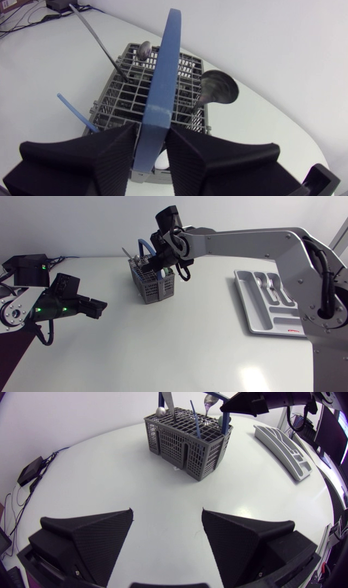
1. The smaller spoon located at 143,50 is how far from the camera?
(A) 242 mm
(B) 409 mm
(A)
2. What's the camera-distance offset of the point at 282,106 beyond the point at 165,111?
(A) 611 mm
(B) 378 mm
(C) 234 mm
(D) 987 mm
(B)
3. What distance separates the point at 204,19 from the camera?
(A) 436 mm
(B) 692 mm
(A)
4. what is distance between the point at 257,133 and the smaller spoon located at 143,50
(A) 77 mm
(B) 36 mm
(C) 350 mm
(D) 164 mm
(C)
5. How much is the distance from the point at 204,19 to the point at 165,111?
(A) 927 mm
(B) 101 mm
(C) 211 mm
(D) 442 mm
(D)
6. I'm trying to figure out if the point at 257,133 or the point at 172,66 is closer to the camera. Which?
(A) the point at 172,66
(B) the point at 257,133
(A)
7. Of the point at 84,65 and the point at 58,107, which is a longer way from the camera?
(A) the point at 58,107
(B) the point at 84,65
(B)
